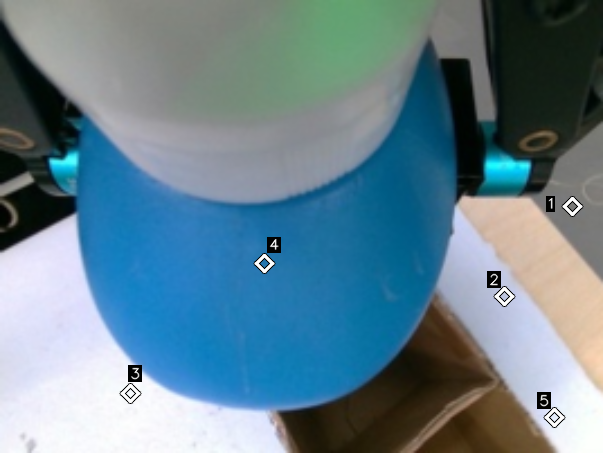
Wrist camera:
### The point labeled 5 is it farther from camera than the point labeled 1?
nope

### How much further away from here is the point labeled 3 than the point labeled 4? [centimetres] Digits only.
26.5

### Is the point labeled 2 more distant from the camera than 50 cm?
nope

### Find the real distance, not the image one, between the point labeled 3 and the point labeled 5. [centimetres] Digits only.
35.0

